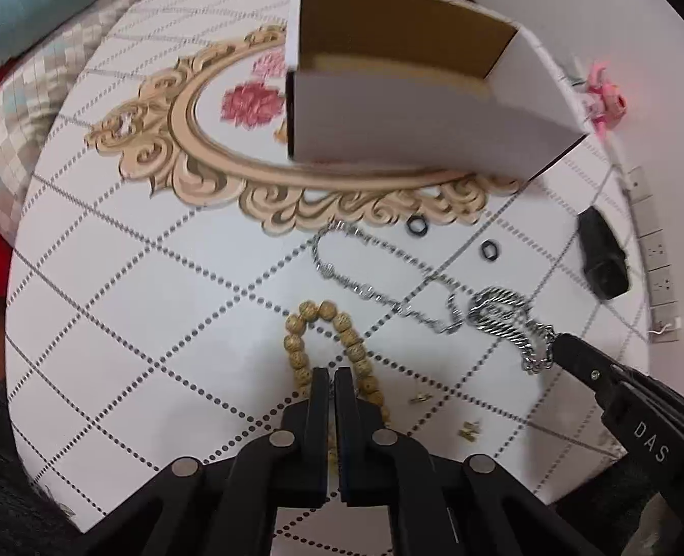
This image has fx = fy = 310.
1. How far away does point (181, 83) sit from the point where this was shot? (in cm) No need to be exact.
18 centimeters
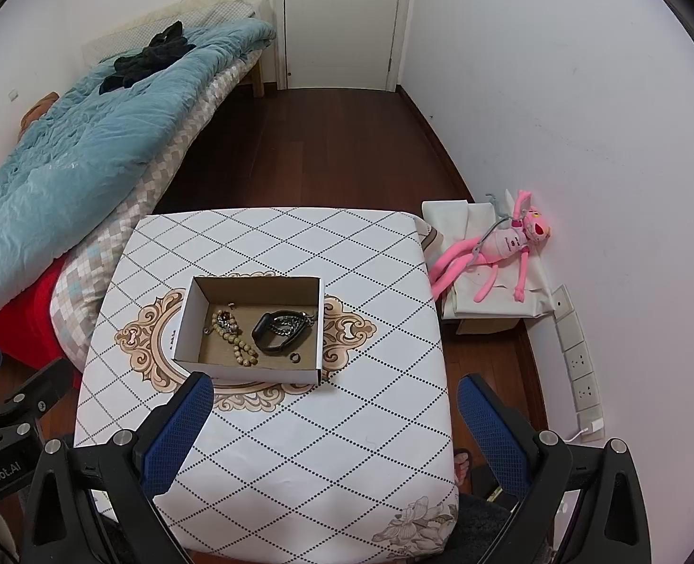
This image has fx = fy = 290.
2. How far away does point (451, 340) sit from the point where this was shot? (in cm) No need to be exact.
87 centimeters
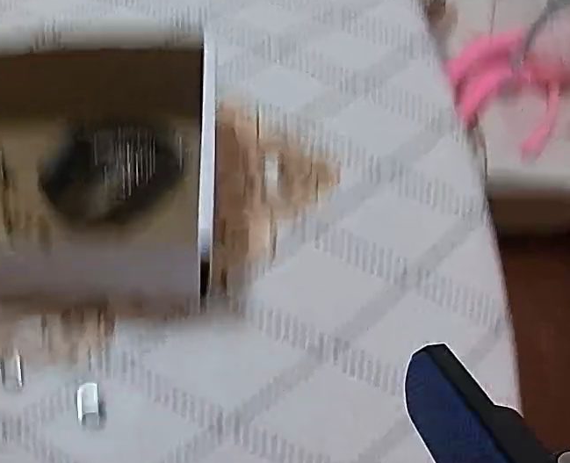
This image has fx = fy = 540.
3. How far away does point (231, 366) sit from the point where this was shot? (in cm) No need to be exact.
26 centimeters
